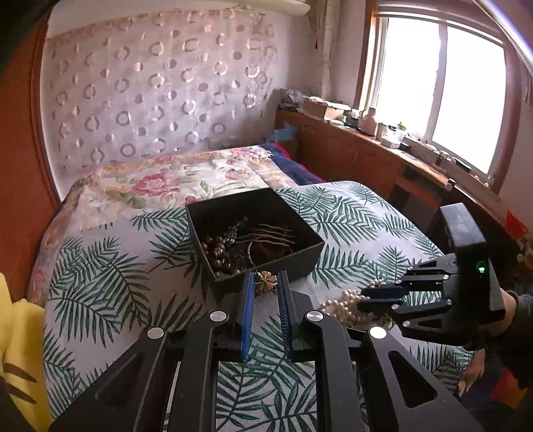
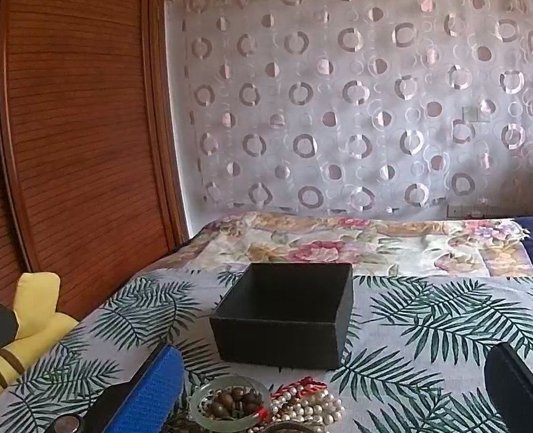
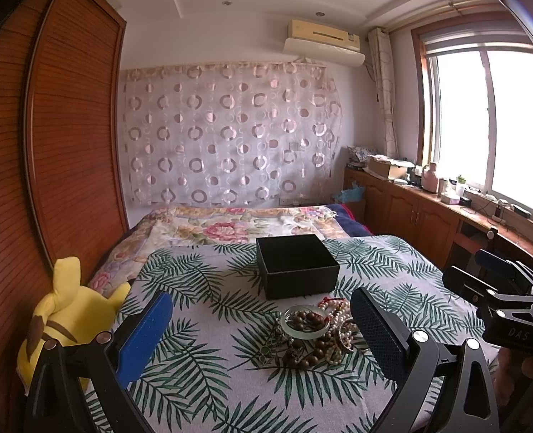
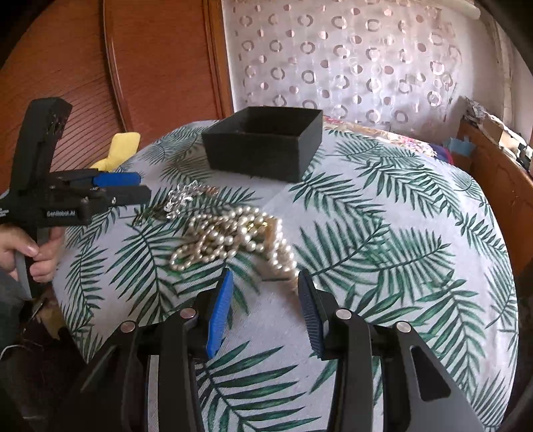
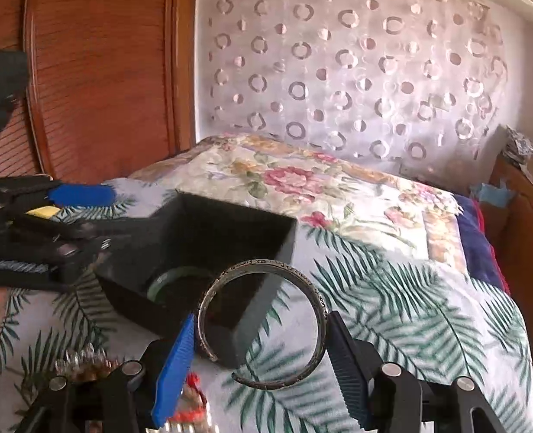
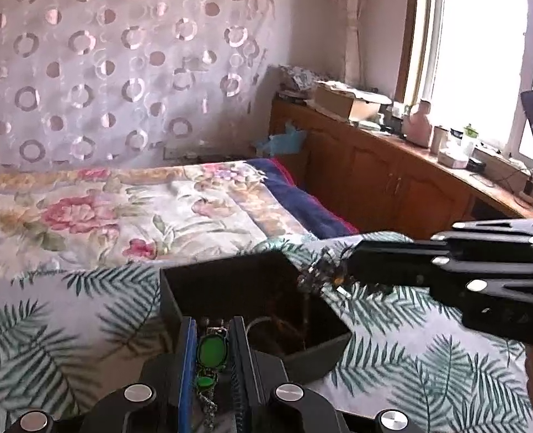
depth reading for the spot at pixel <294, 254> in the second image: 1332mm
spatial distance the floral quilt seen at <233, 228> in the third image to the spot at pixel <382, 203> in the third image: 1319mm
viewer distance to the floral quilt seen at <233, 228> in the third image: 1300mm
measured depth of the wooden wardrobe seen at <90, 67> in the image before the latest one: 700mm
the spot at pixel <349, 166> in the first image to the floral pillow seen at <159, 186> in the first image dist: 1323mm
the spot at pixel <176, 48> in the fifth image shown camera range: 1065mm
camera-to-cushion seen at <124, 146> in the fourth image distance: 523mm
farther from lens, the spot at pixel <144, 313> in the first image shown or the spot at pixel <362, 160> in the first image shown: the spot at pixel <362, 160> in the first image shown
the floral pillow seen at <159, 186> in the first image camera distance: 914mm
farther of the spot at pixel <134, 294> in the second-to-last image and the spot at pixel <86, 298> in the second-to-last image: the spot at pixel <86, 298> in the second-to-last image
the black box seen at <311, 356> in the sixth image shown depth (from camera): 240mm
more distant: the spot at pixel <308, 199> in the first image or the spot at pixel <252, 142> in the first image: the spot at pixel <252, 142> in the first image
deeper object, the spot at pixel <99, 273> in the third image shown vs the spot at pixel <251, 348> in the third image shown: the spot at pixel <99, 273> in the third image shown
